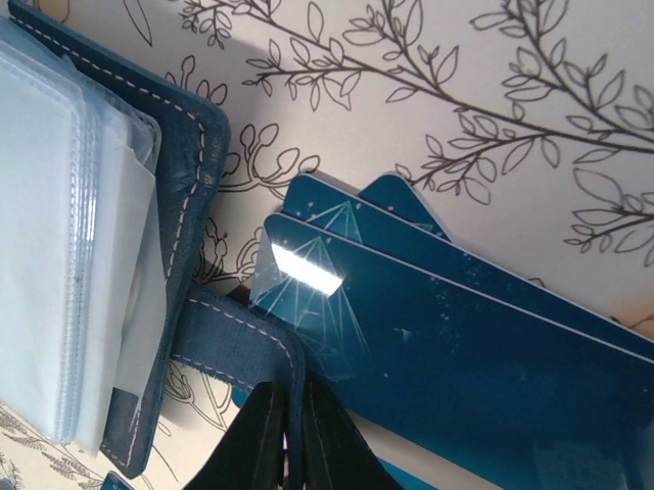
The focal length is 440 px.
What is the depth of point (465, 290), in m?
0.072
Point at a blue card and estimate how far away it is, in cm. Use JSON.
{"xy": [318, 203], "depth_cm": 7.8}
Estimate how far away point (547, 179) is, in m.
0.062
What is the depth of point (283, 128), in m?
0.077
